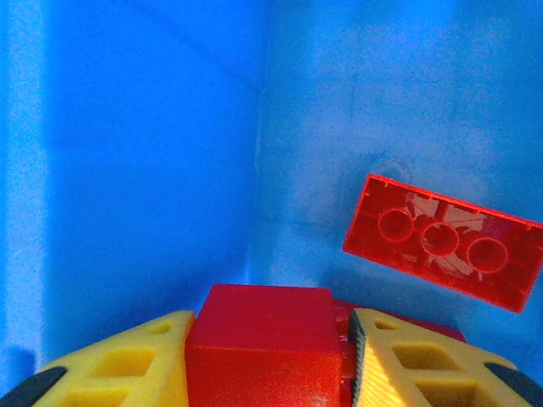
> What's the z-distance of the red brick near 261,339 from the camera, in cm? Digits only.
7.5
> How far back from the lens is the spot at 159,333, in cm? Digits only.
7.8
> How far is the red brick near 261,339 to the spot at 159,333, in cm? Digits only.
2.4
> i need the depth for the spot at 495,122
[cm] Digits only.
13.2
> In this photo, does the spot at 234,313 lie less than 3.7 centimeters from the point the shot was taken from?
No
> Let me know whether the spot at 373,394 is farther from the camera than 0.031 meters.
Yes
